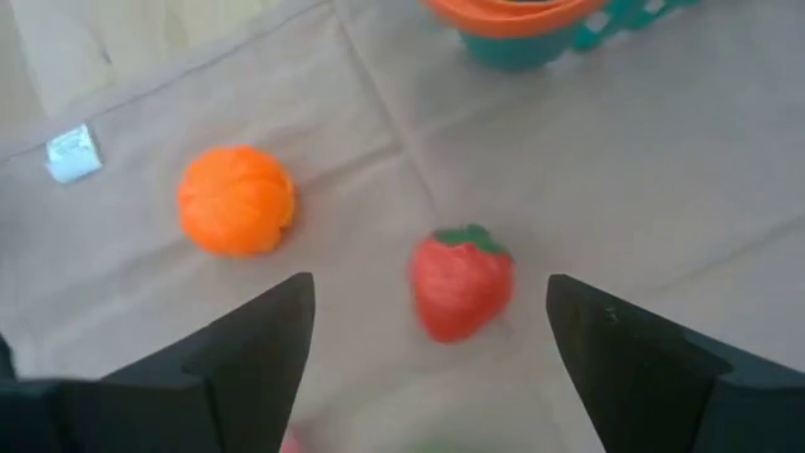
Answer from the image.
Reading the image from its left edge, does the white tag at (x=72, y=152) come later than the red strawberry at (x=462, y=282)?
no

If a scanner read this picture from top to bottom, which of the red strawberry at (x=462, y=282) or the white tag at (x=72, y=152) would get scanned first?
the white tag

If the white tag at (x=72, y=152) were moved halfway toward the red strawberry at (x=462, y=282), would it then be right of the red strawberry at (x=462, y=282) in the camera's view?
no

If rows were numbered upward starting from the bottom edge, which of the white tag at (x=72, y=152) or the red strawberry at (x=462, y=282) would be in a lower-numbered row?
the red strawberry

